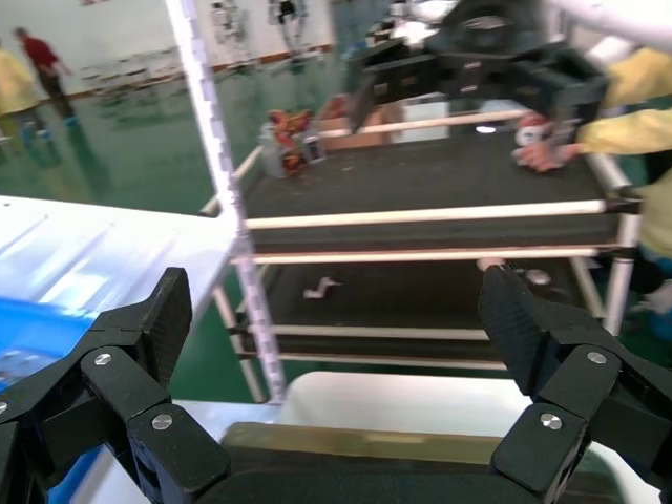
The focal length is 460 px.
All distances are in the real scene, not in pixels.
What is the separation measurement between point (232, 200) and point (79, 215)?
0.281m

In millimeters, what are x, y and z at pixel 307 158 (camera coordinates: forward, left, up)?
(1584, 102, 325)

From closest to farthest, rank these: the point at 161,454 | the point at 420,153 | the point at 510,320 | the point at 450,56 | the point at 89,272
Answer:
the point at 161,454 → the point at 510,320 → the point at 450,56 → the point at 89,272 → the point at 420,153

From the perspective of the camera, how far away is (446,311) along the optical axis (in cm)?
134.2

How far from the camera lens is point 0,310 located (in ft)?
1.408

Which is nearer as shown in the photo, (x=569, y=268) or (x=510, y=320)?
(x=510, y=320)

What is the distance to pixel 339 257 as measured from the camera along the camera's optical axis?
3.777ft

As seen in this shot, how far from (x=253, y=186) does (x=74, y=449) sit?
1394mm

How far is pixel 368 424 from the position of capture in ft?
2.277

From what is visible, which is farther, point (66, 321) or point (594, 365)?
point (66, 321)

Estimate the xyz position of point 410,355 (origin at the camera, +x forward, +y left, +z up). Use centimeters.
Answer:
(125.0, -19.9, -28.1)

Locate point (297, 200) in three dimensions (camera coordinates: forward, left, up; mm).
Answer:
(1295, 110, 147)

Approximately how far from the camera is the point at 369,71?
31.6 centimetres

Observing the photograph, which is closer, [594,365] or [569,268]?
[594,365]

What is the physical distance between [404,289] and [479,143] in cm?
52.7

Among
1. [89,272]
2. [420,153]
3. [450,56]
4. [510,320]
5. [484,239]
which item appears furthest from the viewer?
[420,153]

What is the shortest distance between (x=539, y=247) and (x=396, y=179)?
451mm

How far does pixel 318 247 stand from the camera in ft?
3.848

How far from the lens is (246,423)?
684 millimetres

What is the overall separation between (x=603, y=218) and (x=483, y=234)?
23.9cm

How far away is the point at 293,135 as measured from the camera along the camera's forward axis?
150.9 cm

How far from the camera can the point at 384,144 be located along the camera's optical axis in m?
1.636

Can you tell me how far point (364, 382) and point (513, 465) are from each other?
2.333ft
